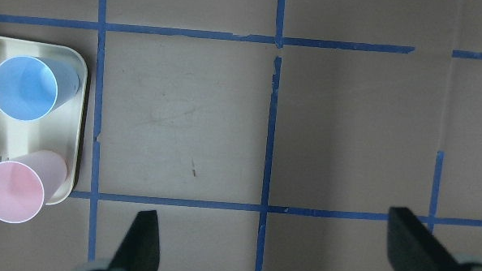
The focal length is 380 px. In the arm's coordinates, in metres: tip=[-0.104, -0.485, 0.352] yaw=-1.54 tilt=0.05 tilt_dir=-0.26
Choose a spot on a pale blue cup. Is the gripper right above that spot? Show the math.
Pale blue cup: at (31, 86)
Where the gripper would land: (249, 105)
Gap right in the image: about -0.284 m
Gap up in the image: about 0.035 m
Image right, in the arm's axes = (cos(yaw), sin(yaw)) = (cos(-1.54), sin(-1.54)) = (0.031, -1.000)
Image up, in the arm's axes = (-sin(yaw), cos(yaw)) = (1.000, 0.031)
Move = gap right * image right + gap up * image up = -0.284 * (0.031, -1.000) + 0.035 * (1.000, 0.031) = (0.026, 0.285) m
Target = tip + move = (-0.104, -0.485) + (0.026, 0.285) = (-0.078, -0.200) m
Distance to move = sqrt(0.026^2 + 0.285^2) = 0.286 m
Lined up (within 0.02 m)? 0.286 >= 0.02, so no
